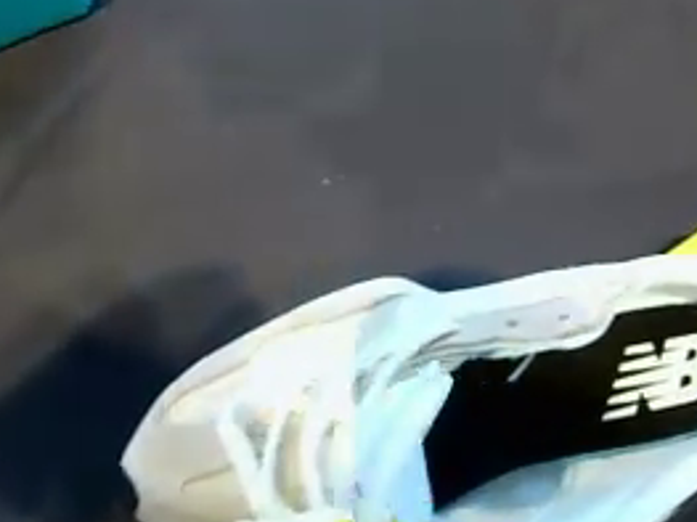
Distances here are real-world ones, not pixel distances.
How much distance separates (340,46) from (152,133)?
0.356ft

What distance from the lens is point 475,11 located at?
0.277m

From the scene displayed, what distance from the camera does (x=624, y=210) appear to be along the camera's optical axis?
256 mm

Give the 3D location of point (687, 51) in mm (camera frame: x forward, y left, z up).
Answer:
(265, -193, 126)

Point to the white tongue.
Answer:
[372, 504]

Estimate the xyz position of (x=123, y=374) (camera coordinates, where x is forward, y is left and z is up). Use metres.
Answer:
(0.265, 0.115, -0.056)

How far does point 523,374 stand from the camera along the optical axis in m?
0.215

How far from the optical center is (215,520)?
0.174 m

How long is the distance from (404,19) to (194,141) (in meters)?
0.127

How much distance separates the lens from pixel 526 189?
26.1 cm

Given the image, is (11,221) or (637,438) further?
(11,221)

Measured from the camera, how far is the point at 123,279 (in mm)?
271

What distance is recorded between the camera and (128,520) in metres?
0.254

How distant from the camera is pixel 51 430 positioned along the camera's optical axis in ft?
0.866

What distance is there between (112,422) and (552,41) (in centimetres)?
30.5

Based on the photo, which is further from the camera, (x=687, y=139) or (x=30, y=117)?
(x=30, y=117)

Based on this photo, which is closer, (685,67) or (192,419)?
(192,419)

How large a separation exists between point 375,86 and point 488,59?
0.201 ft
